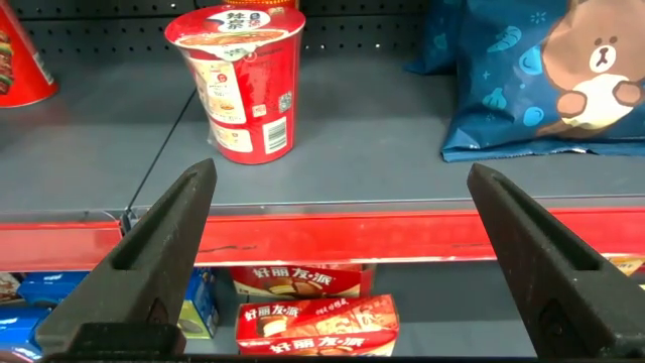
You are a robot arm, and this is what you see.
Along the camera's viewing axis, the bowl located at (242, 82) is 22.5 cm out.
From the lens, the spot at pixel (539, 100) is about 24.2 cm away.
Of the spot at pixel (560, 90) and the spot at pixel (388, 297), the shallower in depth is the spot at pixel (560, 90).
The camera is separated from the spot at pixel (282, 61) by 23.1 cm.
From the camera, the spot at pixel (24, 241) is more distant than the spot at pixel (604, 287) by 18.1 cm.
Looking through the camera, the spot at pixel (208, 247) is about 25.0 cm away.
